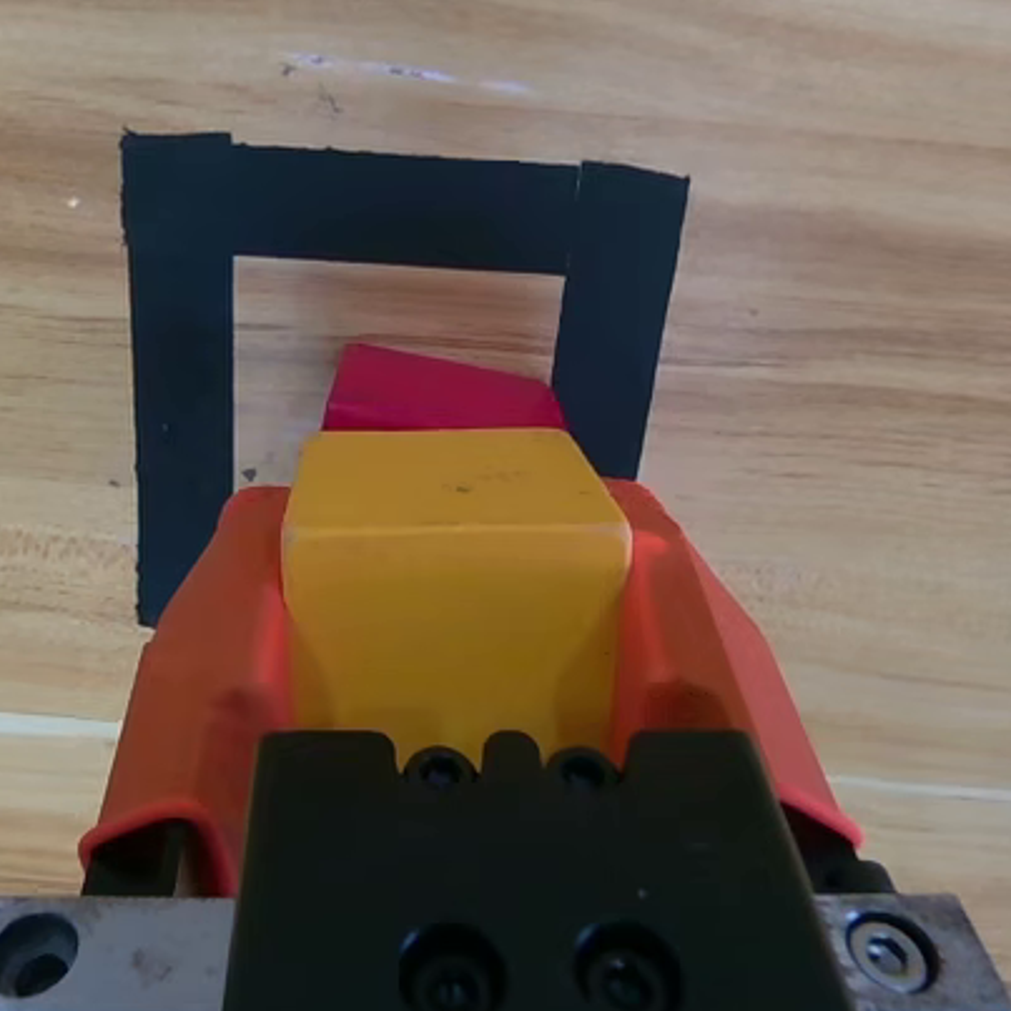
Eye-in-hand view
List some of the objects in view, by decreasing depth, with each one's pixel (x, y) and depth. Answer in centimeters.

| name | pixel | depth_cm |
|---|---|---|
| black tape | [191, 204] | 18.1 |
| red block | [375, 387] | 17.9 |

